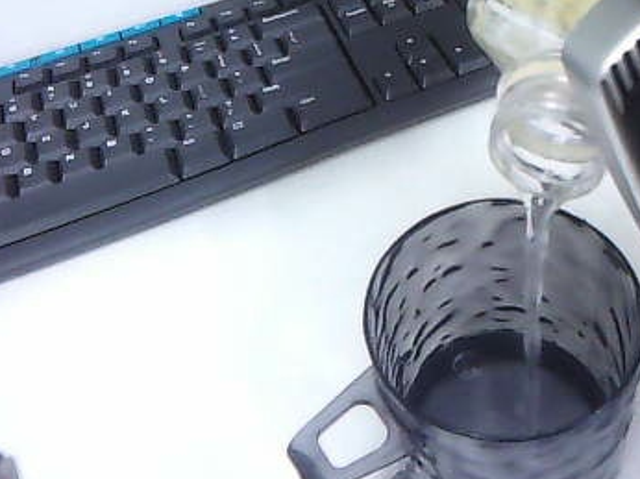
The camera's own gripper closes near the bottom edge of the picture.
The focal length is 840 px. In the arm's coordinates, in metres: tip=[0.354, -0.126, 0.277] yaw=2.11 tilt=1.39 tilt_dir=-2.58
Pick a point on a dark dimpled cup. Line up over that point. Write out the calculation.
Dark dimpled cup: pixel (507, 409)
Going straight down, the gripper lands: below the picture
Error right in the picture ≈ 0.023 m
Error up in the picture ≈ 0.124 m
Picture right, in the arm's axes = (cos(yaw), sin(yaw)) = (cos(2.11), sin(2.11)) = (-0.513, 0.858)
Picture up, in the arm's axes = (-sin(yaw), cos(yaw)) = (-0.858, -0.513)
Move = error right · picture right + error up · picture up = 0.023 · (-0.513, 0.858) + 0.124 · (-0.858, -0.513) = (-0.118, -0.044) m
New position = tip + move = (0.354, -0.126) + (-0.118, -0.044) = (0.236, -0.170) m
Distance to move = √((-0.118)² + (-0.044)²) = 0.126 m
Already lined up (within 0.02 m)? 0.126 ≥ 0.02, so no
